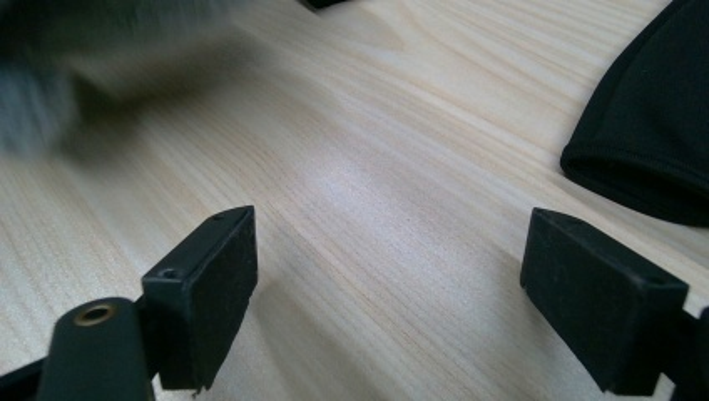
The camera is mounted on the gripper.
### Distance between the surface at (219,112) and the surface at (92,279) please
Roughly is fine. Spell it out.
seventy-two millimetres

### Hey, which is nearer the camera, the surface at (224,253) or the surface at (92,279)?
the surface at (224,253)

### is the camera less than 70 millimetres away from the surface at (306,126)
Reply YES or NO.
NO

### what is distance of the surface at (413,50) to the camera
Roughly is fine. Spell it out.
one hundred fifty-five millimetres

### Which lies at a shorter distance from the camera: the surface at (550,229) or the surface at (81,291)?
the surface at (550,229)

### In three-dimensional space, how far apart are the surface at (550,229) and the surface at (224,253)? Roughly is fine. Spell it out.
sixty-eight millimetres

